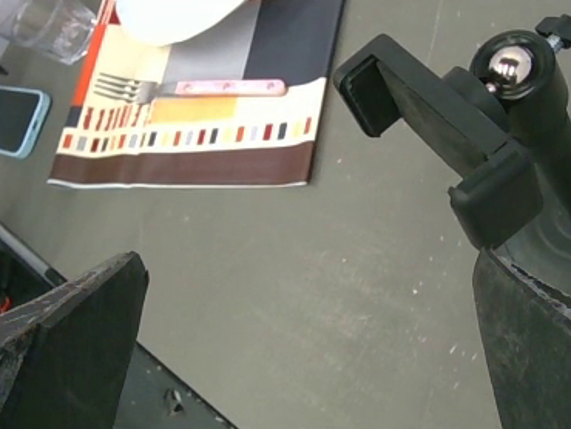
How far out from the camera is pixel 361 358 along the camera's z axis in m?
0.375

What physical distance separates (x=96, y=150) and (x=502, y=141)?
19.40 inches

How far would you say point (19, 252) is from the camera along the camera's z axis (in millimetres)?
613

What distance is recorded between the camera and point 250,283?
0.441 meters

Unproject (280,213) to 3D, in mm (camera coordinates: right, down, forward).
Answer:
(-3, -1, 445)

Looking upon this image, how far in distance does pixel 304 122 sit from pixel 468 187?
11.78 inches

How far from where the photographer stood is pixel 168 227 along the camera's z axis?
1.659ft

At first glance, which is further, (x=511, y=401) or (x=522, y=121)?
(x=522, y=121)

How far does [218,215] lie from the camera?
18.87 inches

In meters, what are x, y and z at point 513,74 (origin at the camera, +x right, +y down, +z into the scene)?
(0.071, -0.044, 0.183)

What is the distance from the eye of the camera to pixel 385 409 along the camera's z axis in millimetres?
357

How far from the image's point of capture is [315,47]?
1.537 feet

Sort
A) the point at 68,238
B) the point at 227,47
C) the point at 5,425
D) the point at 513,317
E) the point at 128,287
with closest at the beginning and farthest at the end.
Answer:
1. the point at 5,425
2. the point at 513,317
3. the point at 128,287
4. the point at 227,47
5. the point at 68,238

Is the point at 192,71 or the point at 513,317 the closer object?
the point at 513,317

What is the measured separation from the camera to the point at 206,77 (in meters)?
0.532

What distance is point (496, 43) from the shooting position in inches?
7.42

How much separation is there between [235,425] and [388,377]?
116 millimetres

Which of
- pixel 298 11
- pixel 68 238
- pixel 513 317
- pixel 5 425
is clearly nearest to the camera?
pixel 5 425

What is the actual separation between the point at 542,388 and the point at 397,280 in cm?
27.5

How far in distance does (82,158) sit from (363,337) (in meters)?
0.350

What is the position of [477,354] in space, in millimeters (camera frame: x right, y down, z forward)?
(108, 78, 336)

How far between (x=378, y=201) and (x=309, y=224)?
0.055m

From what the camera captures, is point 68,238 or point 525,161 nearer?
point 525,161
